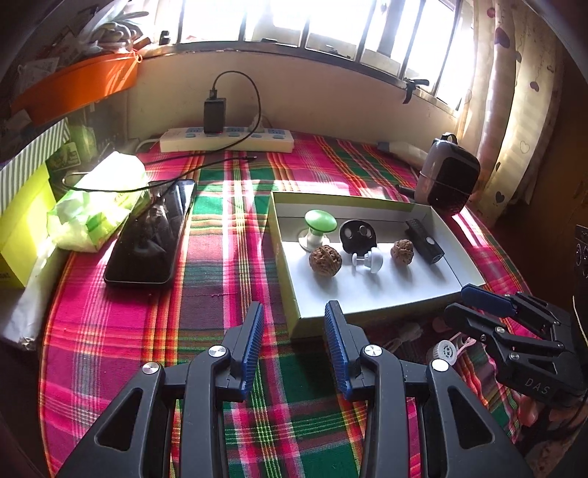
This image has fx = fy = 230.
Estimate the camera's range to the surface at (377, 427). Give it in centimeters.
Approximately 4.4 centimetres.
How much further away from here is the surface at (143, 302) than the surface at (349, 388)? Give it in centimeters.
Approximately 9.3 centimetres.
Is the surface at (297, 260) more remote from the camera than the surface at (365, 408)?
yes
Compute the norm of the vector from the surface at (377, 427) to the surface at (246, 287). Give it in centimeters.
I'd say 15.9 centimetres.
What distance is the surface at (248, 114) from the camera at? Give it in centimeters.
Maybe 44.4 centimetres.
